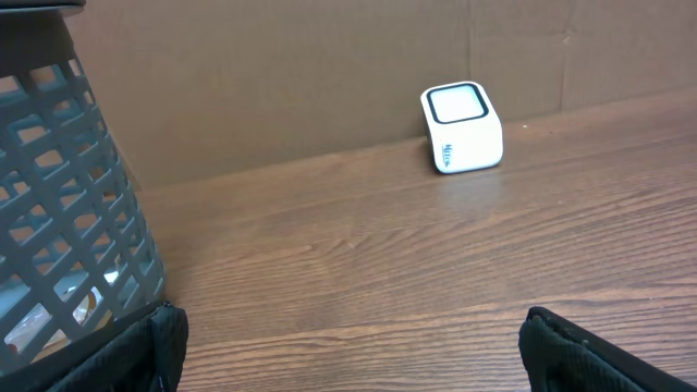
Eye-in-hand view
L/R of the grey basket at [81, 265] w.r.t. gripper	left
sensor-to-grey basket distance (centimeters)	24.3
